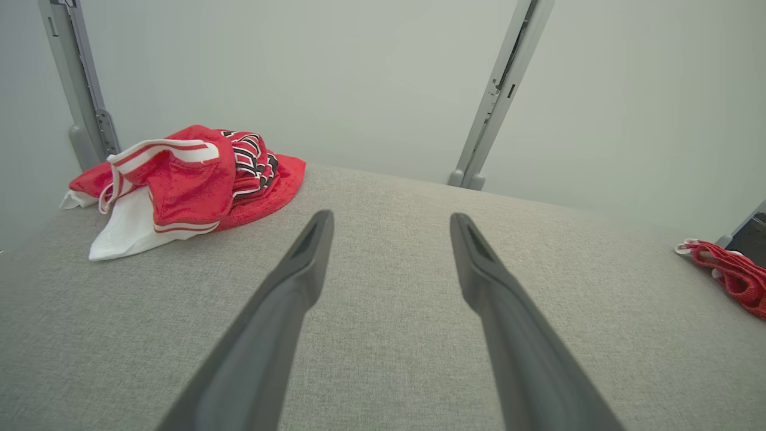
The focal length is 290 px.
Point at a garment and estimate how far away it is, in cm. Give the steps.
Position in the image: (203, 180)
Edges: (169, 136), (198, 234)
Size in pixels = sqrt((198 - 169)**2 + (234 - 136)**2) = 102 px
True size ~ 8.6 cm
Distance from the camera = focal length * true size / size in pixels = 290 * 8.6 / 102 = 24.5 cm
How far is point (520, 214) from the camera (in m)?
0.460
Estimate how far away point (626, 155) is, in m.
0.848
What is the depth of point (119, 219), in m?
0.258
